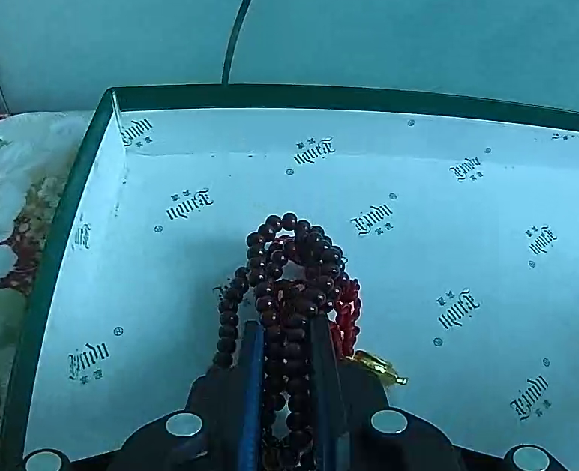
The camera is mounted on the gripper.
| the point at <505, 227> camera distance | 181 mm |
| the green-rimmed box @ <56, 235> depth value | 127 mm |
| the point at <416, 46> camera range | 229 mm |
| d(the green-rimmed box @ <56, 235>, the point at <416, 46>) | 202 mm |
